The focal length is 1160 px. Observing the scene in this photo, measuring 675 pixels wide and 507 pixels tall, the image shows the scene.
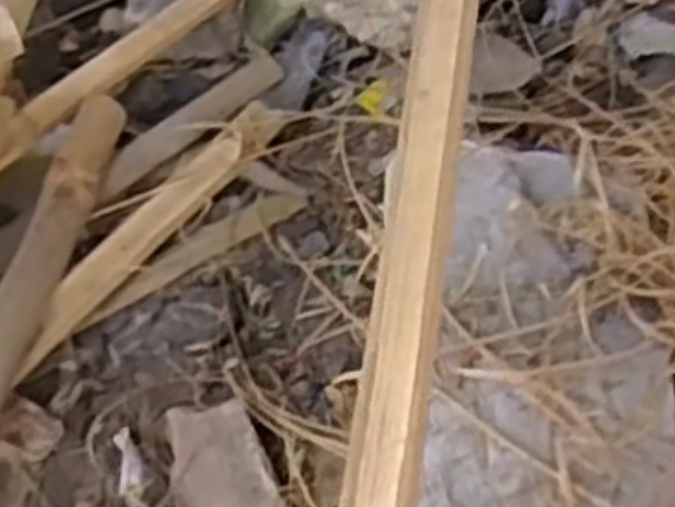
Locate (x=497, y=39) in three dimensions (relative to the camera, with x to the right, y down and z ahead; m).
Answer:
(0.144, -0.191, 1.032)

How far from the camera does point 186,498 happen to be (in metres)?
0.830

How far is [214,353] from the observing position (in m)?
0.913

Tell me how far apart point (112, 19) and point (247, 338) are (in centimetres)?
39.8

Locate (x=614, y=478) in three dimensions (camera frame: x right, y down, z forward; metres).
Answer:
(0.176, 0.142, 0.744)

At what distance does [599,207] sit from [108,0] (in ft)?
1.880

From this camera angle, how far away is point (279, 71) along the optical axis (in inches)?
43.25

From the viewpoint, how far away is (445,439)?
74.9 cm

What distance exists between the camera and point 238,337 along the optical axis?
0.920 meters

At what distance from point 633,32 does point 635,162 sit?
11.01 inches

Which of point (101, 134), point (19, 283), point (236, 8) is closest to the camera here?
point (19, 283)

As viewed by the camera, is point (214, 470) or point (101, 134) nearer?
point (214, 470)

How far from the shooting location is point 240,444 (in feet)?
2.785

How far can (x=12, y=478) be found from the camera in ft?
2.799

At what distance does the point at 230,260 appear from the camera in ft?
3.148

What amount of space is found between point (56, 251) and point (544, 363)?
399 millimetres

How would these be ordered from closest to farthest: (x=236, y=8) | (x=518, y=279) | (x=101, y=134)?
1. (x=518, y=279)
2. (x=101, y=134)
3. (x=236, y=8)

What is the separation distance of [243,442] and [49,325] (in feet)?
0.604

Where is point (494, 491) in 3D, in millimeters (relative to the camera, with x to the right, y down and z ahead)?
(99, 149, 737)

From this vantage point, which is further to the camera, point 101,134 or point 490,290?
point 101,134

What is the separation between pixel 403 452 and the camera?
0.399 m

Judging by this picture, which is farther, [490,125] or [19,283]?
[490,125]

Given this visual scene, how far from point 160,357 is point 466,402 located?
279 mm
